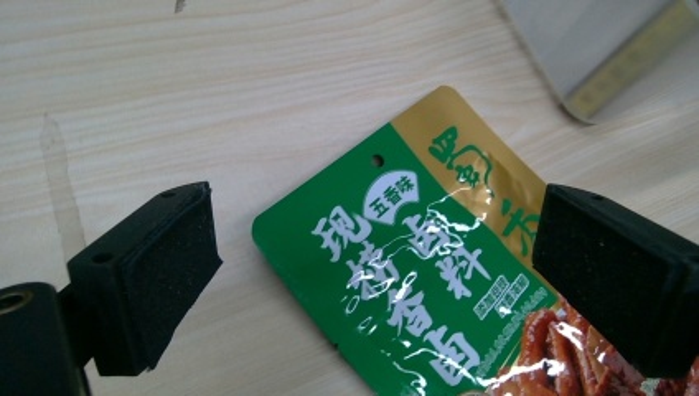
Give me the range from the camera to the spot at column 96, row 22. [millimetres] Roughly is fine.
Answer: 207 millimeters
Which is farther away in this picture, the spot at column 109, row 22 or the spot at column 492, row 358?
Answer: the spot at column 109, row 22
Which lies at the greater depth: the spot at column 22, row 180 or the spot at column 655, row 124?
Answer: the spot at column 655, row 124
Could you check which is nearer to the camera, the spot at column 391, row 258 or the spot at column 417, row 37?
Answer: the spot at column 391, row 258
